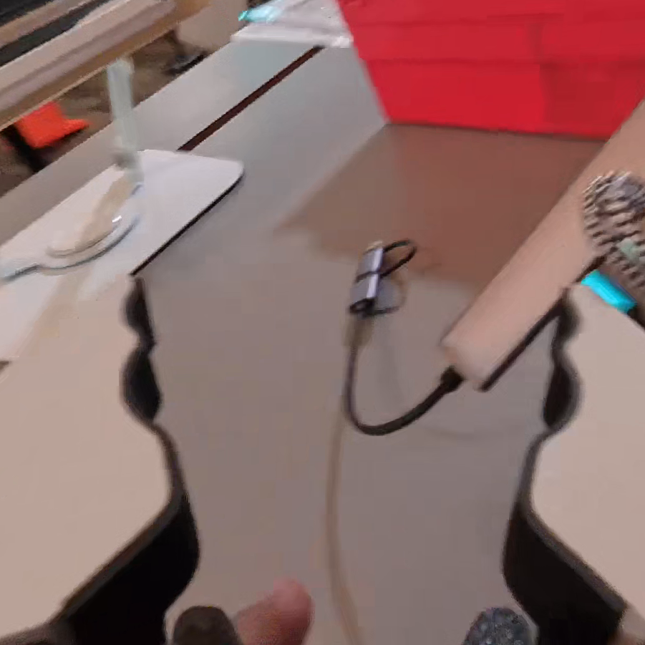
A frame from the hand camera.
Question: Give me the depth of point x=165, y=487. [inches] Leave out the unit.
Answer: 3.0

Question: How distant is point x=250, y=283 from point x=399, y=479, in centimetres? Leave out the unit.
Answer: 17.2

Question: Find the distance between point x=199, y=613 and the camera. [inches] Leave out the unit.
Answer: 2.5

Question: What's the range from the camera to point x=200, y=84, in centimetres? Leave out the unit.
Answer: 65.0

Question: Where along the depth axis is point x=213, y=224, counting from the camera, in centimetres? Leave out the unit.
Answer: 42.3

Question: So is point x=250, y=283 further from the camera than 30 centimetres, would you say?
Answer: Yes

